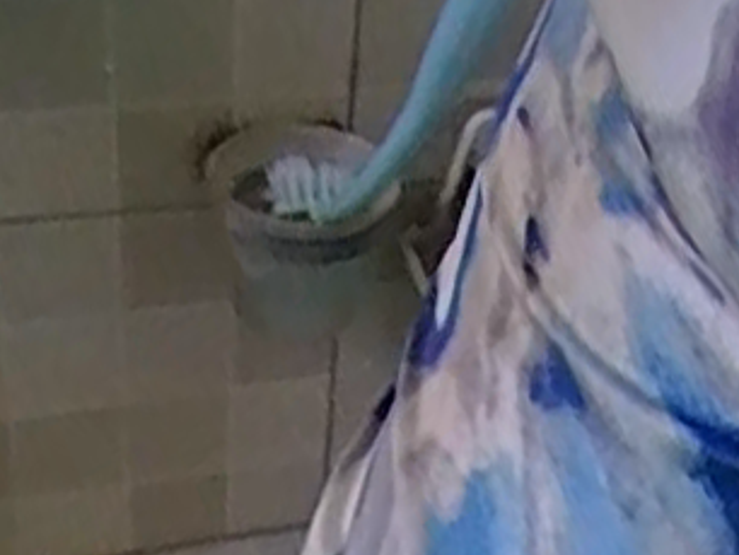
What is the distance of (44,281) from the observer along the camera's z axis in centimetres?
87.9

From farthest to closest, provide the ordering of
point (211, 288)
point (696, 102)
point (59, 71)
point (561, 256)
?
1. point (211, 288)
2. point (59, 71)
3. point (561, 256)
4. point (696, 102)

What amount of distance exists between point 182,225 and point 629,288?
66.9 cm

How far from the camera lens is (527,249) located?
0.231 m

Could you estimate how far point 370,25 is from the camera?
0.858 metres

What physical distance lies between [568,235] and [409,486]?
0.156 ft

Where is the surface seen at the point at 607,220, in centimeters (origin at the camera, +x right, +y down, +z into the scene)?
(3.6, -0.9, 21.9)

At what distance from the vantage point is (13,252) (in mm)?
851

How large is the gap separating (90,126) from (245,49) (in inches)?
4.20

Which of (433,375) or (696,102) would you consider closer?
(696,102)

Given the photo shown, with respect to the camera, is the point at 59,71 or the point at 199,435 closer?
the point at 59,71

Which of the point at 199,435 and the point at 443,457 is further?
the point at 199,435

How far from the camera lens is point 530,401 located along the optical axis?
22.3 cm

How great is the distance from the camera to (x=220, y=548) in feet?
3.417

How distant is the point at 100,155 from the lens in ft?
2.785

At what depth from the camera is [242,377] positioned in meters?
0.945

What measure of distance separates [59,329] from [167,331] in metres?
0.067

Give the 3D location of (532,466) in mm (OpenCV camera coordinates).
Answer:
(25, 29, 222)

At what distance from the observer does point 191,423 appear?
980mm

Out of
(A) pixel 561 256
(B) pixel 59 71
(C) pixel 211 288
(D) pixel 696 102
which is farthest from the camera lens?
(C) pixel 211 288

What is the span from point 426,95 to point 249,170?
0.232 m

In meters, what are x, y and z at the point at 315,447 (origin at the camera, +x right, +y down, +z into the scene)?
(-0.039, 0.121, 1.029)

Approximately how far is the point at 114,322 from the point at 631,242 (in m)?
0.726
